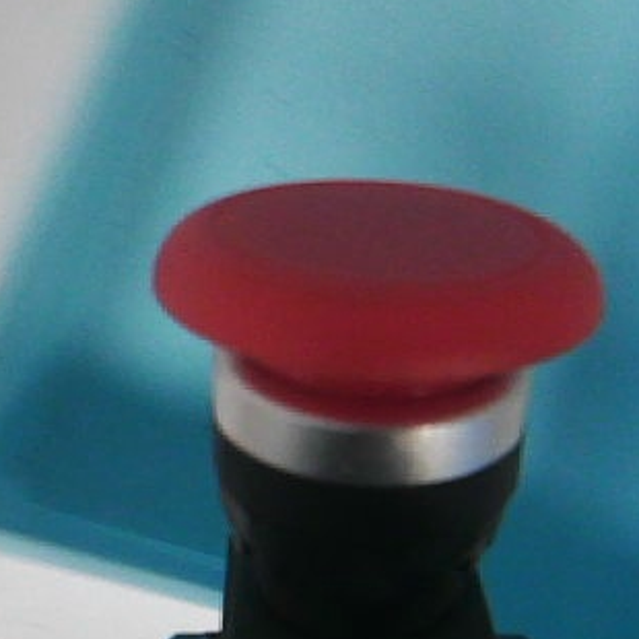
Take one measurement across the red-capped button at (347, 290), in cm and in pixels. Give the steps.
Actual size ≈ 3.9 cm
Opposite edges: (157, 290), (602, 290)
Size in pixels = 602 - 157 = 445 px
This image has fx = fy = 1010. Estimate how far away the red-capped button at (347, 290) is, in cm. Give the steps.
Depth = focal length · actual size / size in pixels = 1010 · 3.9 / 445 = 8.9 cm
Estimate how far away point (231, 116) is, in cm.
31.8
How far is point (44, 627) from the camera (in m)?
0.298
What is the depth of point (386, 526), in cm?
9.2
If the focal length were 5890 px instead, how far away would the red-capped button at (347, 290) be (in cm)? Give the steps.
Depth = focal length · actual size / size in pixels = 5890 · 3.9 / 445 = 51.6 cm
